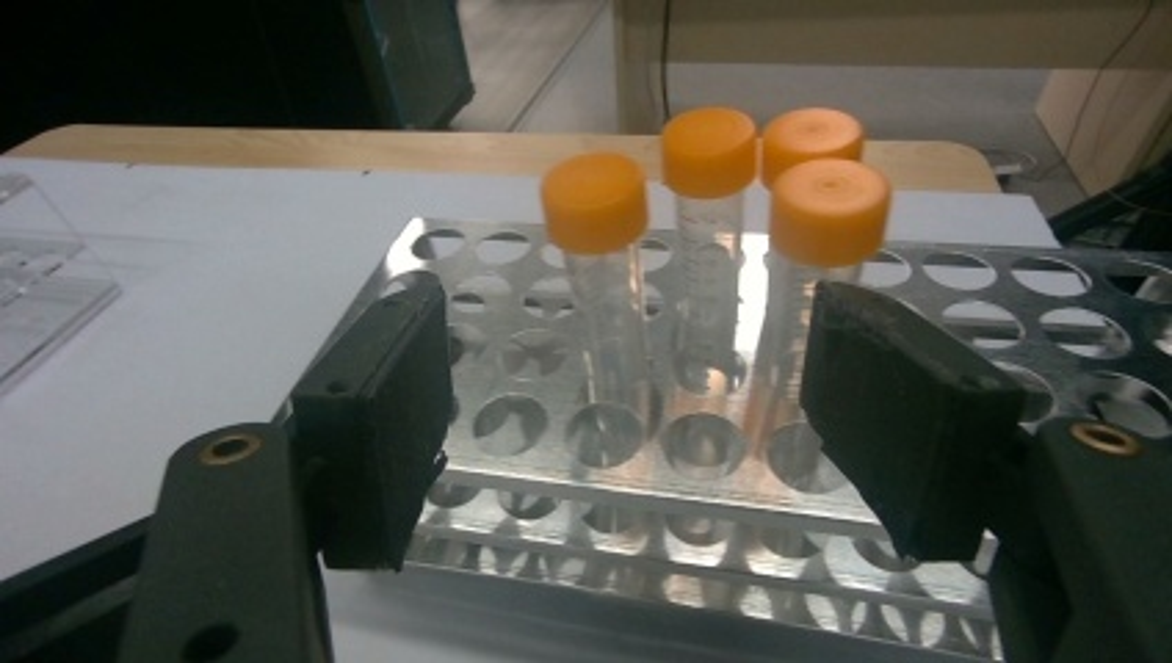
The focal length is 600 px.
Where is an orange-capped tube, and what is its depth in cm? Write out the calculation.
Location: (808, 133)
Endpoints: (765, 153), (857, 125)
Apparent span = √((857 − 765)² + (153 − 125)²) = 96 px
True span ≈ 2.0 cm
Distance = focal length × true span / apparent span = 600 × 2.0 / 96 = 12.5 cm
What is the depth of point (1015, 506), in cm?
6.8
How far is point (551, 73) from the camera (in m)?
2.347
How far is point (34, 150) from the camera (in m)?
0.535
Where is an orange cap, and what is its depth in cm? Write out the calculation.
Location: (709, 133)
Endpoints: (664, 153), (753, 153)
Apparent span = 753 − 664 = 89 px
True span ≈ 1.9 cm
Distance = focal length × true span / apparent span = 600 × 1.9 / 89 = 12.8 cm
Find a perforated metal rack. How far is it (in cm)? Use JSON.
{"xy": [695, 509], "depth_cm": 13.1}
